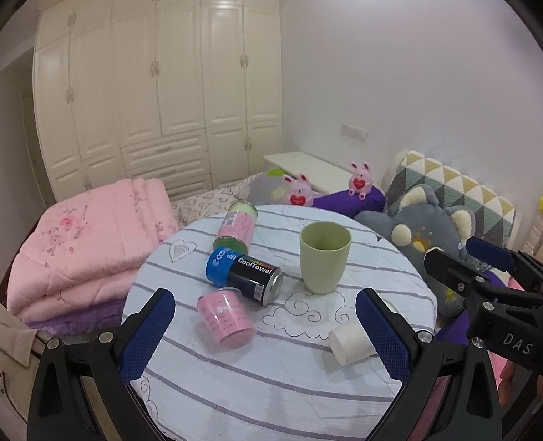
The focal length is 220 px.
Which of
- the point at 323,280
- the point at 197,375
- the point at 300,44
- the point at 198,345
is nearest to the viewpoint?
the point at 197,375

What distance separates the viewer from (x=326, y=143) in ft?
5.38

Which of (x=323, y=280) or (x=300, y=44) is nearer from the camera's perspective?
(x=323, y=280)

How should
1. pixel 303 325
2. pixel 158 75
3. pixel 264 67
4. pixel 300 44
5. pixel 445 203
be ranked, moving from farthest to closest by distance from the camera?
pixel 264 67 → pixel 300 44 → pixel 158 75 → pixel 445 203 → pixel 303 325

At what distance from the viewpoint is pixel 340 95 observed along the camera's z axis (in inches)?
52.55

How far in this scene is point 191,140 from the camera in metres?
1.76

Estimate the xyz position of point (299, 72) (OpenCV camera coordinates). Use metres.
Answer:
(0.255, -1.301, 1.602)

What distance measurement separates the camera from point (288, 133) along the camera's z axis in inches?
80.98

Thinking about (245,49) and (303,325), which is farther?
(245,49)

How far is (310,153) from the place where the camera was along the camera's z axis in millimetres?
1870

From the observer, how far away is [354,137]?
53.81 inches

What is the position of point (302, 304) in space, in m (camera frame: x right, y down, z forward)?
(0.049, 0.131, 0.324)

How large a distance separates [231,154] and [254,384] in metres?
2.02

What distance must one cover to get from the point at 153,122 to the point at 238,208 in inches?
63.45

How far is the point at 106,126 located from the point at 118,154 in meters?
0.29

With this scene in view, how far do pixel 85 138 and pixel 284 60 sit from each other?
6.307ft

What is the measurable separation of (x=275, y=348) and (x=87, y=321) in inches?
35.20

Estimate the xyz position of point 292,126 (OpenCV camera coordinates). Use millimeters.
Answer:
(206, -895, 1963)

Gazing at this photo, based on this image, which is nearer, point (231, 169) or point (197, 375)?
point (197, 375)

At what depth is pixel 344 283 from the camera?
357 mm

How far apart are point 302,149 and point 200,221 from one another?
1.64 metres

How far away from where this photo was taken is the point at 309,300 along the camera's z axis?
0.33 m

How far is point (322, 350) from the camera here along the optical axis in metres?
0.25
